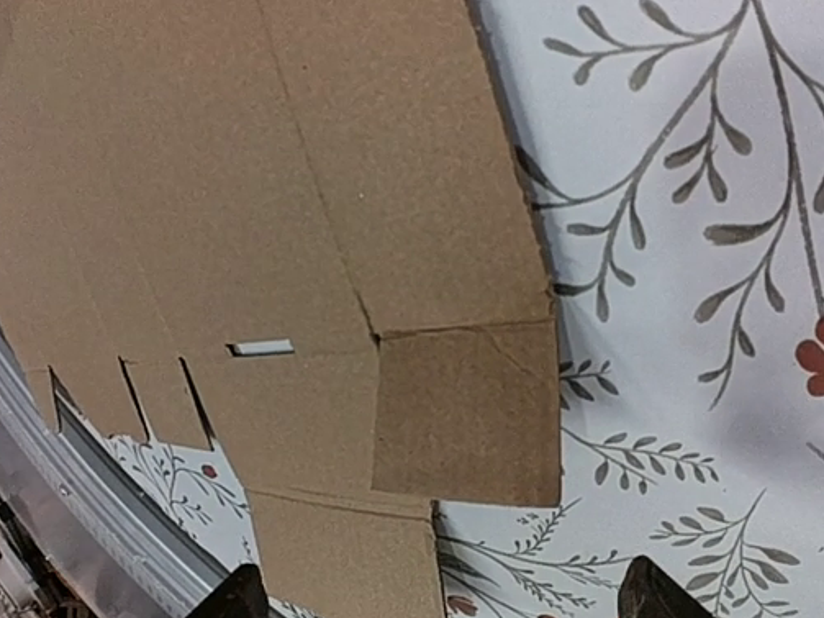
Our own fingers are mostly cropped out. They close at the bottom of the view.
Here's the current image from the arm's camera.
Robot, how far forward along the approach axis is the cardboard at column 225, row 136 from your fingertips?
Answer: ~7.9 centimetres.
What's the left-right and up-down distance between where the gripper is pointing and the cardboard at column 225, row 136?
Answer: Left 5.6 centimetres, up 7.1 centimetres.
